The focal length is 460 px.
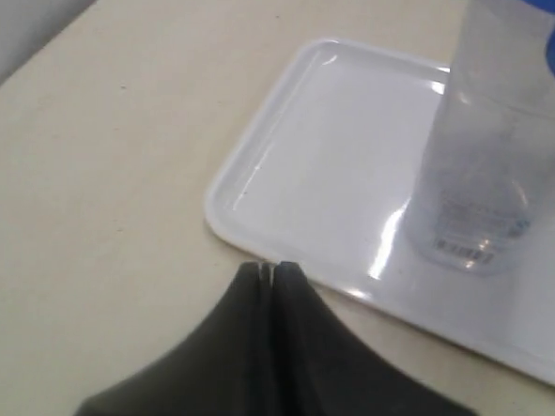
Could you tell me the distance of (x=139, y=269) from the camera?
28.3 centimetres

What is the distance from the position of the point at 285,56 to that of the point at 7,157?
22.3cm

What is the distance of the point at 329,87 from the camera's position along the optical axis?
1.132ft

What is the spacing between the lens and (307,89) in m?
0.346

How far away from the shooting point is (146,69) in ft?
1.229

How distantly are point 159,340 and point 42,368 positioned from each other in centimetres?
6.5

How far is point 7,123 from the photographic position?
0.355m

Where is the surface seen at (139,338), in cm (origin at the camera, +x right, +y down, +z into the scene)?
(-7.7, 7.3, 26.2)

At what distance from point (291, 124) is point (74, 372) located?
205 mm

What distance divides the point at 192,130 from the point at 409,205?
0.163 m

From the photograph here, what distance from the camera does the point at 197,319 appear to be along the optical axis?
26.4cm

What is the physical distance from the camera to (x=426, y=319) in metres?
0.251

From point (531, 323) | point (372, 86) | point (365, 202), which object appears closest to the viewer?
point (531, 323)

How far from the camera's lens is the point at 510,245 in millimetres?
232

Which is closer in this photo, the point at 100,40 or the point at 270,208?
the point at 270,208

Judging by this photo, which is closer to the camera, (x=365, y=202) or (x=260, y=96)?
(x=365, y=202)

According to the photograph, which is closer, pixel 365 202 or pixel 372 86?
pixel 365 202

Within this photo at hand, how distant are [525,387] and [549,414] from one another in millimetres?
15

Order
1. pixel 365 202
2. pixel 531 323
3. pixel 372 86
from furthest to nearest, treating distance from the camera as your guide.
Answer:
pixel 372 86, pixel 365 202, pixel 531 323

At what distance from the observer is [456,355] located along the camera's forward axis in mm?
244

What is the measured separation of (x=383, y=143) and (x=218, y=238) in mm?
129

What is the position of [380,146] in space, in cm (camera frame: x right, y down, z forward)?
(7.0, -4.2, 31.4)

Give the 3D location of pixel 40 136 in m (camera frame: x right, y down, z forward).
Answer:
(-0.176, -0.053, 0.345)
